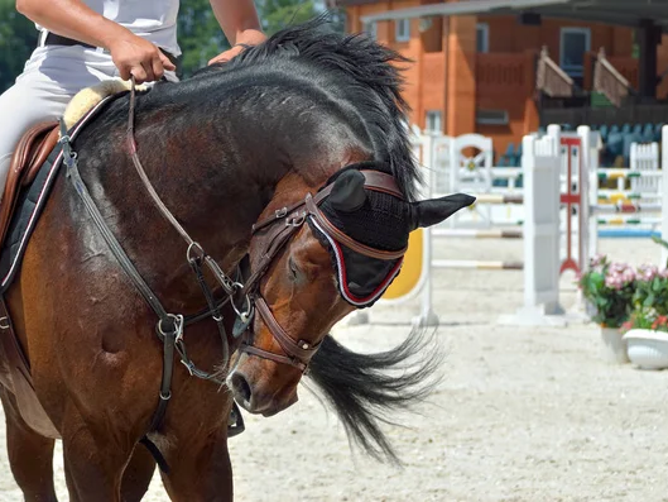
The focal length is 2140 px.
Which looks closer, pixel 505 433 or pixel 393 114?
pixel 393 114

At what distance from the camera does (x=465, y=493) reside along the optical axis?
8.82m

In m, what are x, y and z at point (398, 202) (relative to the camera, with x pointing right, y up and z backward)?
(0.13, 0.10, -4.35)

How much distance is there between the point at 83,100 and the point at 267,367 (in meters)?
1.21

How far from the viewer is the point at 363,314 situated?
18679 mm

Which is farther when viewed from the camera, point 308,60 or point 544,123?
point 544,123

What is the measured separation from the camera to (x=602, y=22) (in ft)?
197

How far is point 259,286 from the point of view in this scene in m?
4.59

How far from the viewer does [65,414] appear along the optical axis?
5126 millimetres

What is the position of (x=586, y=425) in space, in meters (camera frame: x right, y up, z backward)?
(1.35, -0.93, -11.45)

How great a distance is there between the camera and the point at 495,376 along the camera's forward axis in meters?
14.2

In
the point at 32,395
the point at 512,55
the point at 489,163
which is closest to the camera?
the point at 32,395

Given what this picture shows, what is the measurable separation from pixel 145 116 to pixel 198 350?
0.60m

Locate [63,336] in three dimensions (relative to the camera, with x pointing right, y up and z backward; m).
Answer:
(-0.63, -0.20, -5.02)

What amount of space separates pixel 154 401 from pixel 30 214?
602mm

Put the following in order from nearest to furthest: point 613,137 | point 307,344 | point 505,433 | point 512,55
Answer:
1. point 307,344
2. point 505,433
3. point 613,137
4. point 512,55

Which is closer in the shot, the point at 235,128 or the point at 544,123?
the point at 235,128

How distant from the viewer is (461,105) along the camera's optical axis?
59.7 m

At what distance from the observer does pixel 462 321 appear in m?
19.1

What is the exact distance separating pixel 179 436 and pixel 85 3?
121cm

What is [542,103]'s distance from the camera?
5818cm

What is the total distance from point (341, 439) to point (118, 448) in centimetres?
582

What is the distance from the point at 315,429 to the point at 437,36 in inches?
2046
